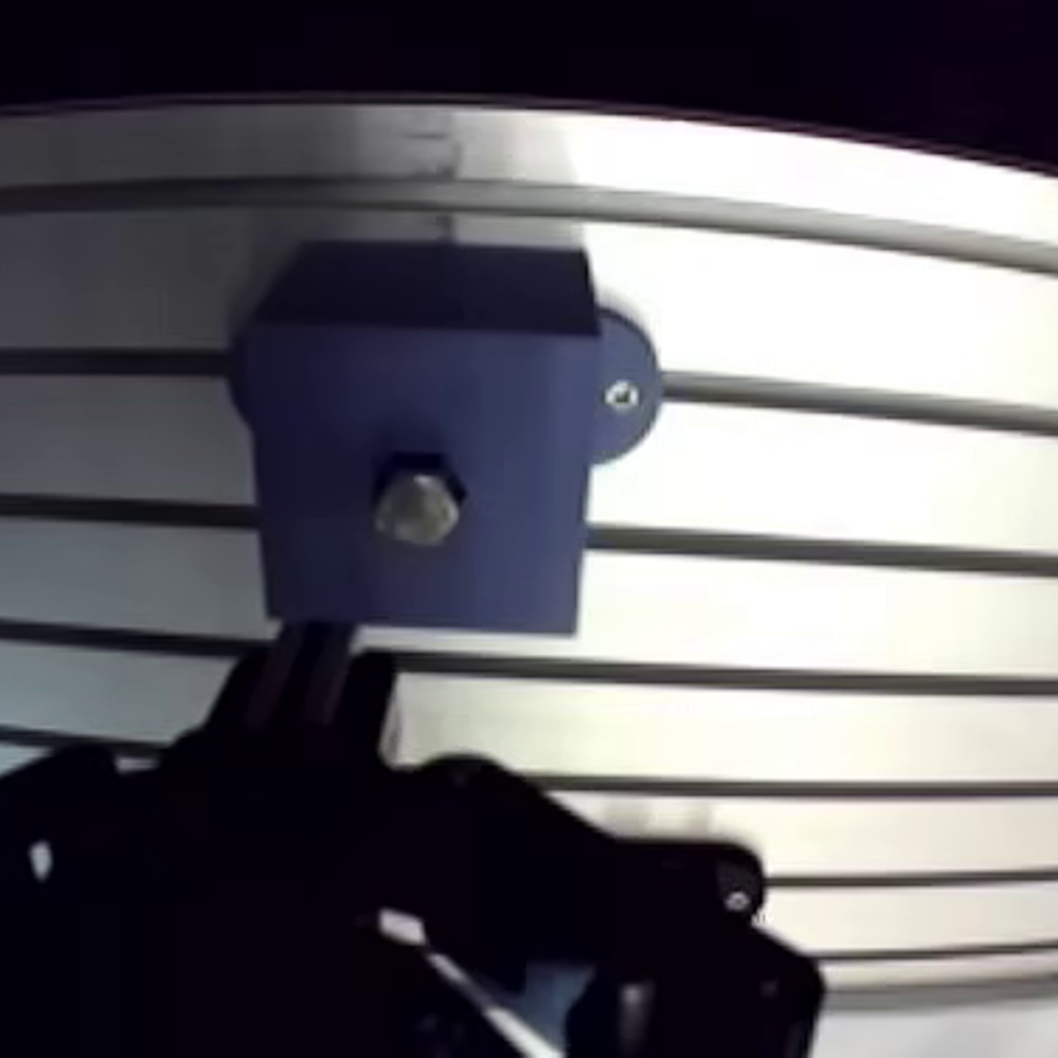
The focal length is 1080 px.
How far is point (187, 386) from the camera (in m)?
0.299
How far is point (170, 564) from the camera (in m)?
0.331
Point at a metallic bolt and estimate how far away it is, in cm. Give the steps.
Pixel: (417, 505)
Edge pixels: (375, 509), (460, 509)
Size in pixels = 460 − 375 = 85 px
True size ≈ 1.8 cm
Distance from the camera = focal length × true size ÷ size in pixels = 1080 × 1.8 ÷ 85 = 22.9 cm
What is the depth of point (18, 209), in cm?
27.3
